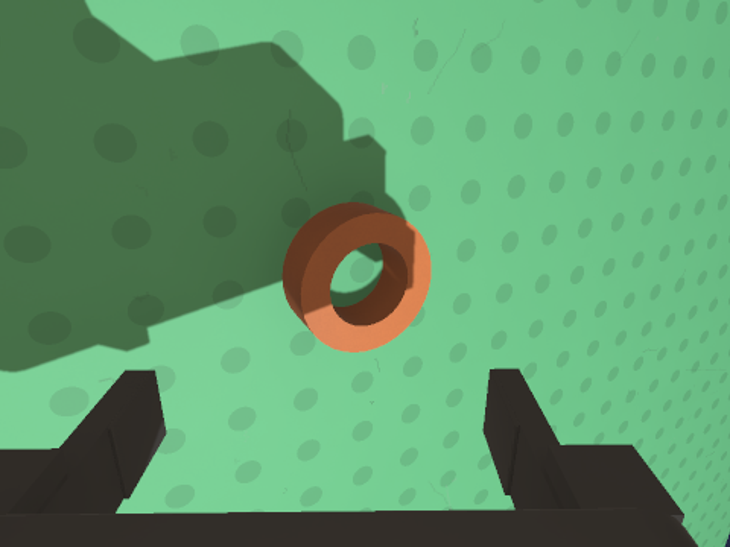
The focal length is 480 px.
**Question:** Identify the one closer to the camera: the surface at x=148, y=131 or the surface at x=192, y=397.
**Answer:** surface at x=148, y=131

**Question:** Need depth of the surface at x=282, y=67 from the camera. In millimetres, please. Just the number.
**Answer:** 154

**Question:** How do the surface at x=525, y=79 and the surface at x=49, y=389 compare, which is closer to the camera?
**Answer:** surface at x=49, y=389

**Question:** i need the depth for the surface at x=376, y=249
In millimetres, please. Just the number.
**Answer:** 193

**Question:** What's the z-distance of the surface at x=263, y=493 from the camera in millimetres? Just the number.
**Answer:** 206

**Question:** dist the surface at x=148, y=131 to the surface at x=49, y=389 in millimetres? Just the number.
**Answer:** 86

